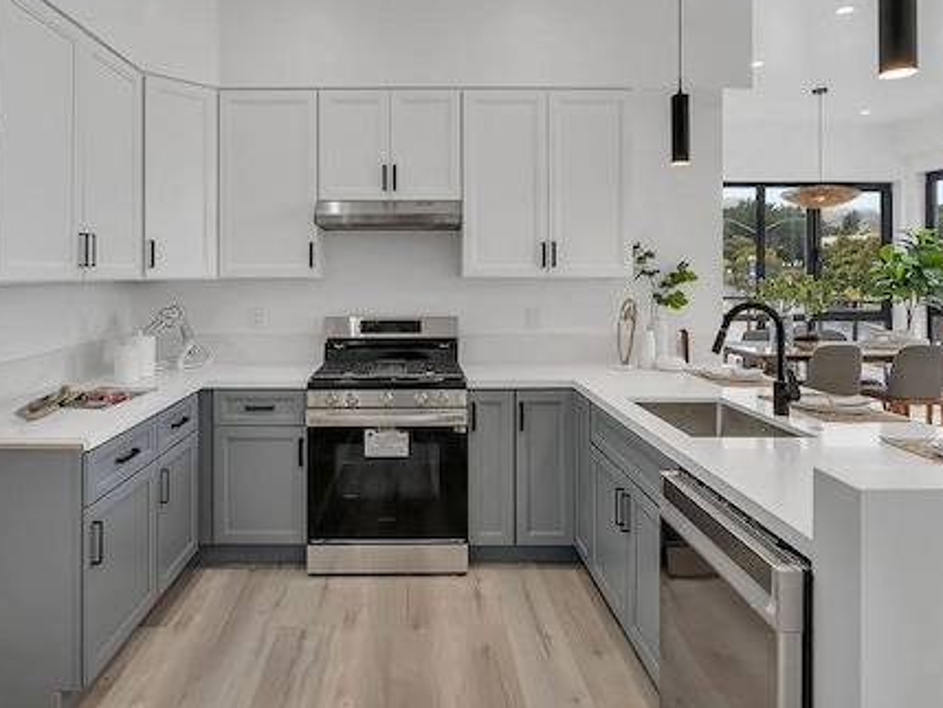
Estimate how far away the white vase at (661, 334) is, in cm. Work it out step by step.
Opposite edges: (657, 315), (666, 356)
Real span ~ 22.0 cm
Span in the image = sqrt((666 - 657)**2 + (356 - 315)**2) = 42 px
Focal length ~ 710 px
Depth = focal length * real span / span in the image = 710 * 22.0 / 42 = 371.9 cm
